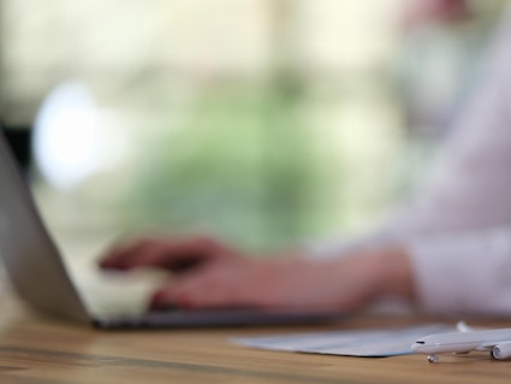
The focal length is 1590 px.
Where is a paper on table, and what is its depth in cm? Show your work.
Location: (348, 341)
Edge pixels: (232, 341), (453, 329)
Span in pixels = √((453 − 232)² + (341 − 329)²) = 221 px
True span ≈ 13.8 cm
Depth = focal length × true span / span in pixels = 1590 × 13.8 / 221 = 99.3 cm
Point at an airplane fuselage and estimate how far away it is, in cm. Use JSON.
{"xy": [481, 338], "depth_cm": 89.2}
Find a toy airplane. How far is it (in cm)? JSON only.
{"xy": [507, 336], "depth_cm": 90.4}
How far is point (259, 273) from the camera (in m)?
1.299
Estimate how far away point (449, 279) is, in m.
1.386
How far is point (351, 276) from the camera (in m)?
1.326
